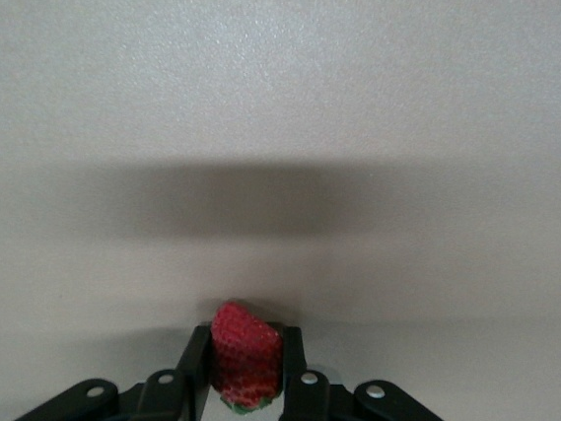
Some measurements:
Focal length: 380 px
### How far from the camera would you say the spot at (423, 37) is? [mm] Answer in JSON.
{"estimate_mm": 135}

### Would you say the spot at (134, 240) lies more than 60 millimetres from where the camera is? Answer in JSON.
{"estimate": true}

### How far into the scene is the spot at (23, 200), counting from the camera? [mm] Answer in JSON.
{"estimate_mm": 140}

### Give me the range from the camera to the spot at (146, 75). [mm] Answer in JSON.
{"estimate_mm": 133}

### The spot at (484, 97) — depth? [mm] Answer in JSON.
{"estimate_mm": 141}

